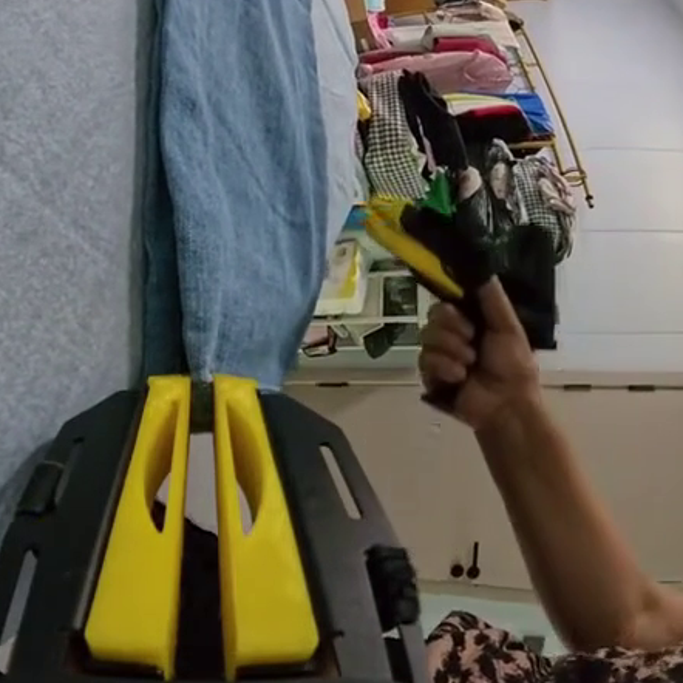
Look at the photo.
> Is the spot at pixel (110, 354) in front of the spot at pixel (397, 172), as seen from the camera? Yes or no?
Yes
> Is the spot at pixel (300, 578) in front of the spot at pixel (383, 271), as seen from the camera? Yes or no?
Yes
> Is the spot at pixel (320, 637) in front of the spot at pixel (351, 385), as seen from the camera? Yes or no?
Yes
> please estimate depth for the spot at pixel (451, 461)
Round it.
1.9m
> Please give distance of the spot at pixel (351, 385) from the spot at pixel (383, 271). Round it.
0.6m
